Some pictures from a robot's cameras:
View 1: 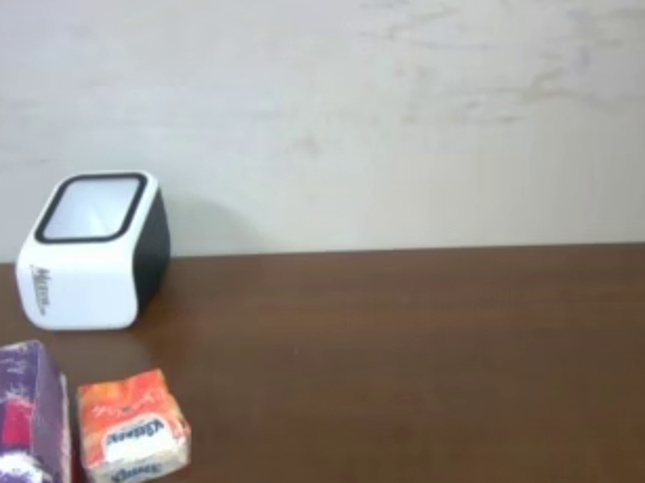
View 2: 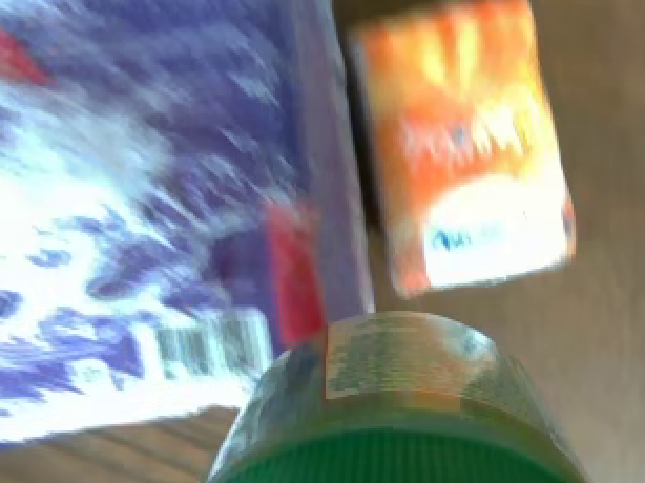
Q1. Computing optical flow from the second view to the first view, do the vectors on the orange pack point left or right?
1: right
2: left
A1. 2

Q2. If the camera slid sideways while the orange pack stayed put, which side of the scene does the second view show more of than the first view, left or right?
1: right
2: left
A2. 2

